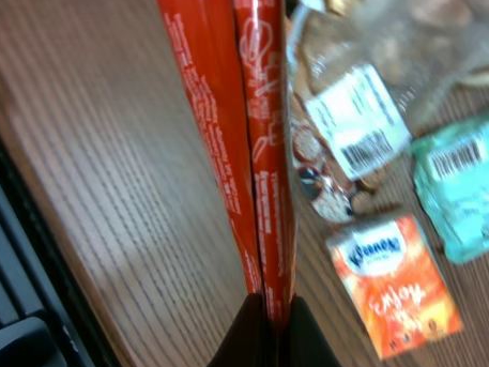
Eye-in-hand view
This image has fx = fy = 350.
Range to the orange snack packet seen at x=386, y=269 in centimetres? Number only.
19.2
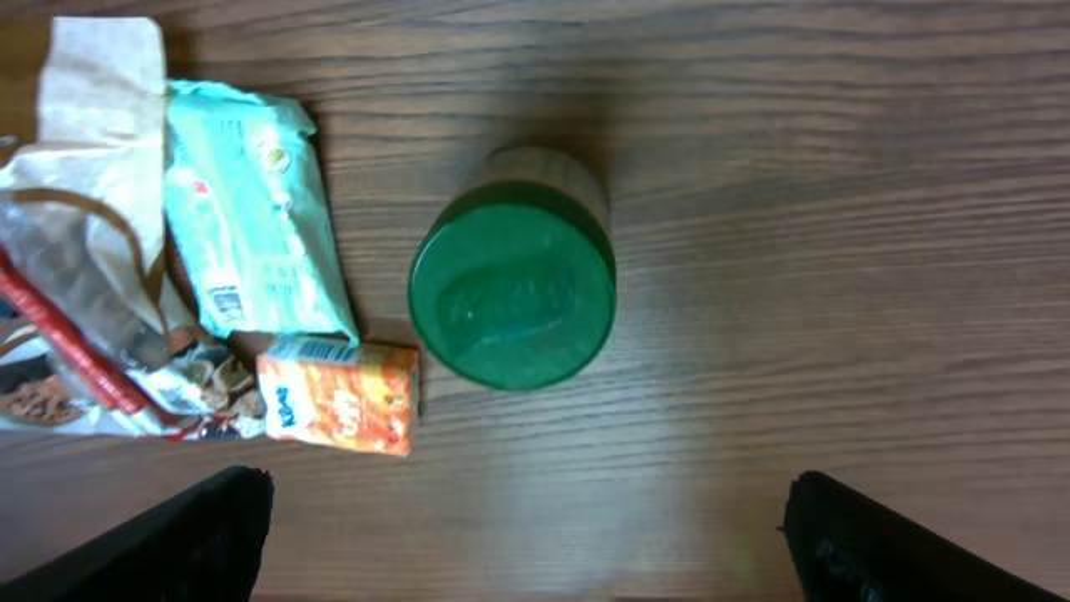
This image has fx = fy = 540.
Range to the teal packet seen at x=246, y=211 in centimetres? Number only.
22.8
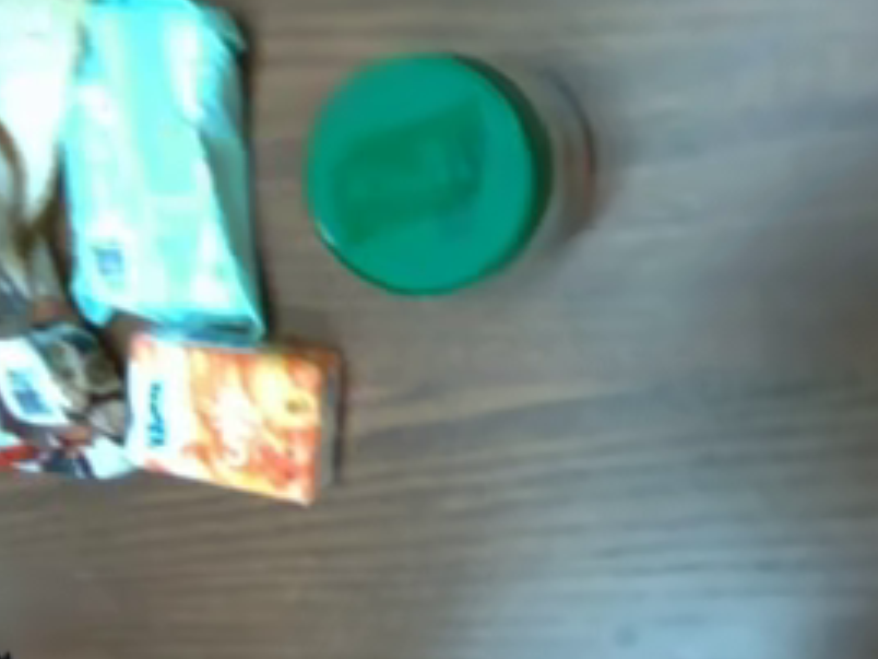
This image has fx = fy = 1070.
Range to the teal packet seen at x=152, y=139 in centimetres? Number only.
37.3
